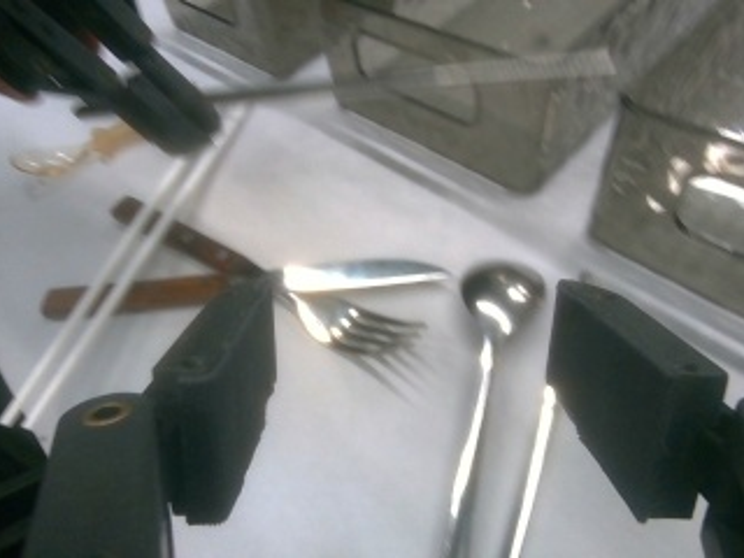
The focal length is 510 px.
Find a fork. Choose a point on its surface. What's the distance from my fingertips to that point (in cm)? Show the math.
Where the fingertips would meet: pixel (406, 308), depth ≈ 11.2 cm
Fork: pixel (354, 331), depth ≈ 22.8 cm
Forward = object depth - fingertip depth = 22.8 - 11.2 = 11.6 cm
Right of the fingertips ≈ -1.4 cm
Down from the fingertips ≈ 1.7 cm
Straight-line distance = sqrt(forward^2 + right^2 + down^2) = sqrt(11.6^2 + (-1.4)^2 + 1.7^2) = 11.8 cm
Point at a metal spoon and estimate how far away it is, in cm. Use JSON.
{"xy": [503, 289], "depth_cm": 23.0}
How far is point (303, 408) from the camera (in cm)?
21.3
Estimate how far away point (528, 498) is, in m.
0.18
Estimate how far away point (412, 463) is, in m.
0.19
